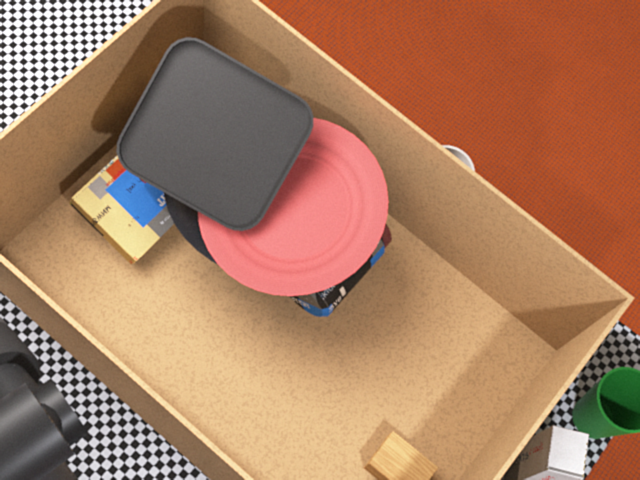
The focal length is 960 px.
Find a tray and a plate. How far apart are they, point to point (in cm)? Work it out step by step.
Tray: at (214, 134), depth ≈ 105.6 cm
Plate: at (310, 220), depth ≈ 107.3 cm
Gap in the image plane ≈ 14.1 cm
Depth gap = 107.3 - 105.6 = 1.7 cm
Total distance = sqrt(gap in the image plane^2 + depth gap^2) = sqrt(14.1^2 + 1.7^2) = 14.2 cm
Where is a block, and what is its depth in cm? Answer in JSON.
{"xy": [399, 461], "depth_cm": 108.6}
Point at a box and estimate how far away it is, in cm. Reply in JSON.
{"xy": [551, 456], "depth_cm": 97.1}
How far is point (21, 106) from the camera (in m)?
1.237
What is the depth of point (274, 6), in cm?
225.5
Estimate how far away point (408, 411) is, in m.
1.149
